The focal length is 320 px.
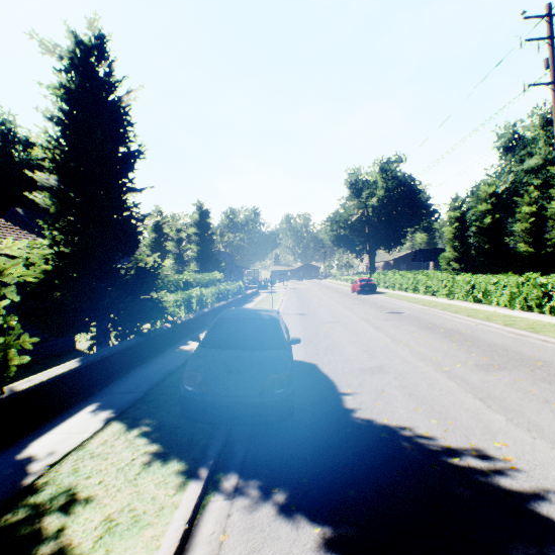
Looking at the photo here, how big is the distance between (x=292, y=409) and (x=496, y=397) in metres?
3.82

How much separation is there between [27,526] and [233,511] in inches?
79.3

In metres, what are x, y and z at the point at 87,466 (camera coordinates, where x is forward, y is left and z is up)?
(4.18, 2.46, -2.45)

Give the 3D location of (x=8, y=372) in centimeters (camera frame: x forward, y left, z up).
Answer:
(462, 392, -138)

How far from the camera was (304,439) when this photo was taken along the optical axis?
4899 mm

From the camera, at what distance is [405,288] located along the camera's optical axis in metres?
32.7

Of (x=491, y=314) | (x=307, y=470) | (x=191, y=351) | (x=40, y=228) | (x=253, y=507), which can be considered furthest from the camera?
(x=40, y=228)

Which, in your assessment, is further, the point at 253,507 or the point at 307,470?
the point at 307,470

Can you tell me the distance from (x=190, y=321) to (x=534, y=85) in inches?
642

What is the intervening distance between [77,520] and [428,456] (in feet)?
13.5

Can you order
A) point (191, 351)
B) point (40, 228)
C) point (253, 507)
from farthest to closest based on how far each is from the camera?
point (40, 228) > point (191, 351) > point (253, 507)

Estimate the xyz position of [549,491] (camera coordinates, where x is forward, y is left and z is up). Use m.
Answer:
(3.60, -2.88, -2.27)

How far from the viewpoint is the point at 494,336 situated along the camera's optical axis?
446 inches

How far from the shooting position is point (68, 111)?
945cm

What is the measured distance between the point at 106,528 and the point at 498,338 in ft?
39.1

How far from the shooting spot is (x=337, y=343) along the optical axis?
11281mm

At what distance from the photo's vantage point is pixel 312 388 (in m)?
6.99

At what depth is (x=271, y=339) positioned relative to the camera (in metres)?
6.32

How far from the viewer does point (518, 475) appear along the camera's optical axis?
3.89 meters

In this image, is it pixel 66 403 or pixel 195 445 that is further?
pixel 66 403

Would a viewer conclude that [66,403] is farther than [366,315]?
No

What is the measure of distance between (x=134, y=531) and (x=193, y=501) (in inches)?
23.4

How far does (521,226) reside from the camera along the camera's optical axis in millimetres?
45086
